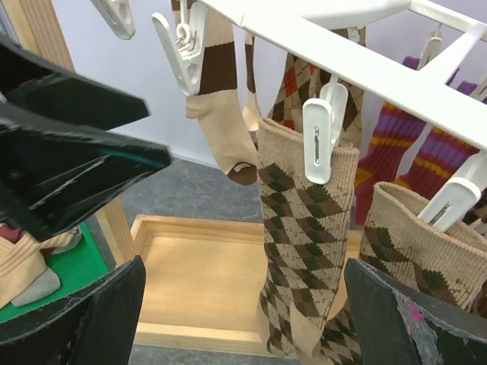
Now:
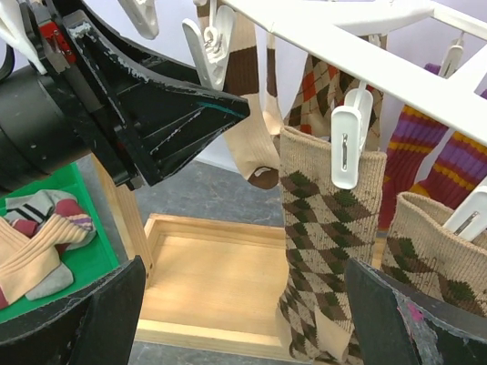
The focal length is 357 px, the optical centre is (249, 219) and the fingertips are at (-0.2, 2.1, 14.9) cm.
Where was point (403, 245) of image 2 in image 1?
[380, 234]
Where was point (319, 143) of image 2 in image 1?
[294, 136]
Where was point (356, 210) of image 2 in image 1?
[328, 206]
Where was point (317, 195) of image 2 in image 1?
[292, 189]
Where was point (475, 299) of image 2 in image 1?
[448, 288]
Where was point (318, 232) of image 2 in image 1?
[293, 227]
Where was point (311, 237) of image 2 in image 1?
[288, 231]
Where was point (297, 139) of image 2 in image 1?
[273, 131]
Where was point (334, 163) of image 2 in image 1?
[307, 157]
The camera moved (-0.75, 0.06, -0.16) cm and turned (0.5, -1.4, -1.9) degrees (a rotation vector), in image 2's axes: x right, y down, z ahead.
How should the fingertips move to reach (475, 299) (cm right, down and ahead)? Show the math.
Match in image 1: (448, 288)
Lens distortion: small, but the parallax is too slight for a reliable depth
Depth ~ 17.5 cm
Right of the camera = (x - centre x) * depth / focal length = (475 - 249) * 17.5 / 357 = 11.1 cm
Down from the camera = (y - centre y) * depth / focal length = (299 - 219) * 17.5 / 357 = 3.9 cm
Offset = (right, down, depth) - fingertips = (11.1, 3.9, 17.5) - (-0.2, 2.1, 14.9) = (11.3, 1.8, 2.6) cm
Is that point where the fingertips would close? no
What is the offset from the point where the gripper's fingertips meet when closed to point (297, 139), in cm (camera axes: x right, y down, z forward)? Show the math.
Match in image 1: (273, 131)
Lens distortion: small
Without the rotation = (273, 131) rotated by (-0.5, 1.4, 1.9) degrees = (285, 135)
Parallax in x = 285 - 297 = -12 px
Pixels from centre = 285 - 249 = 36 px
Depth = (focal length * move right - pixels from centre * move ahead) / parallax = (357 * (-0.75) - 36 * (-0.16)) / (-12) = (-267.75 - (-5.76)) / (-12) = -261.99 / (-12) = 21.8 cm
Right of the camera = (x - centre x) * depth / focal length = (297 - 249) * 21.8 / 357 = 2.9 cm
Down from the camera = (y - centre y) * depth / focal length = (139 - 219) * 21.8 / 357 = -4.9 cm
Offset = (right, down, depth) - fingertips = (2.9, -4.9, 21.8) - (-0.2, 2.1, 14.9) = (3.1, -7.0, 6.9) cm
Is that point where the fingertips would close? no
